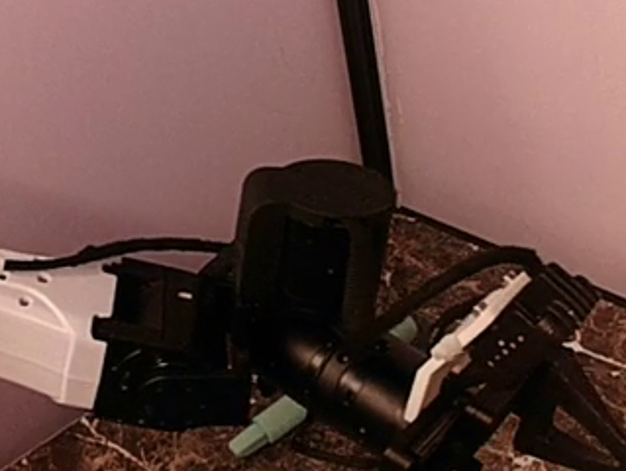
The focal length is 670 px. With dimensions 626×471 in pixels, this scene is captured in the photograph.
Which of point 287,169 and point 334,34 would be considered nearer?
point 287,169

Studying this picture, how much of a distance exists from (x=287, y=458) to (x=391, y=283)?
28.0 centimetres

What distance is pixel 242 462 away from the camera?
63.7 cm

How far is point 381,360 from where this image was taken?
0.309 m

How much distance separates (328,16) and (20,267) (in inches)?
25.00

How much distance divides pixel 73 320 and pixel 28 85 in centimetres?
41.1

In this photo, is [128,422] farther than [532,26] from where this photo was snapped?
No

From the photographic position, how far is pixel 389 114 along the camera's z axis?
3.036ft

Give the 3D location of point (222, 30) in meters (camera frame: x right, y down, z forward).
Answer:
(-0.105, -0.235, 0.746)

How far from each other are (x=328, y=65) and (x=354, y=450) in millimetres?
496

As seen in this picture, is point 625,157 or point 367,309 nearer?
point 367,309

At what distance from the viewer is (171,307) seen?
32.1cm

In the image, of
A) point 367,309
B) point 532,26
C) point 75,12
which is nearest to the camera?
point 367,309

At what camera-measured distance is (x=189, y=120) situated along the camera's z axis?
0.759 m

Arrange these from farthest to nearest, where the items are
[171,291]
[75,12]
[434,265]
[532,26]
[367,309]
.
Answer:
[434,265]
[532,26]
[75,12]
[171,291]
[367,309]

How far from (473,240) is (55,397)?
67.3 cm

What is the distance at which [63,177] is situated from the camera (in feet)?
2.213

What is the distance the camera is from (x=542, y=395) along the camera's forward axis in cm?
31.1

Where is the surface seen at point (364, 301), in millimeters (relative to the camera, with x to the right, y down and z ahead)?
(23, 30, 306)

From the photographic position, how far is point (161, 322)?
12.20 inches

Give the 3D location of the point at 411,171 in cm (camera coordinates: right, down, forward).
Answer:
(14.0, -9.1, 95.5)

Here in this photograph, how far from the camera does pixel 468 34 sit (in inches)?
29.25

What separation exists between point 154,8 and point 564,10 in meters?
0.431
